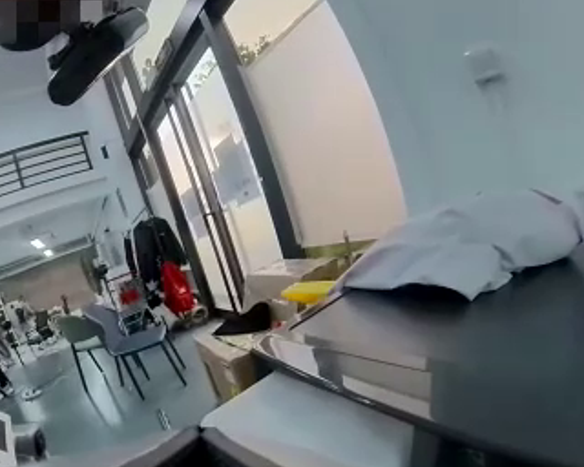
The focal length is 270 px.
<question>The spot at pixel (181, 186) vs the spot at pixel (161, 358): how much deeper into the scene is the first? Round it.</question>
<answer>Approx. 2 feet</answer>
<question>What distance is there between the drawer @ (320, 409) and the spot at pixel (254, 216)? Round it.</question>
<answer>Approx. 6 feet</answer>
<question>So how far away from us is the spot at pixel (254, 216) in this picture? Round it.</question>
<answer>Approx. 7 feet</answer>
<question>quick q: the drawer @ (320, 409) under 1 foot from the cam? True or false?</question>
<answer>True</answer>
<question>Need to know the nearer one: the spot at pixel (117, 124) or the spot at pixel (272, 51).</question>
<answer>The spot at pixel (272, 51)</answer>
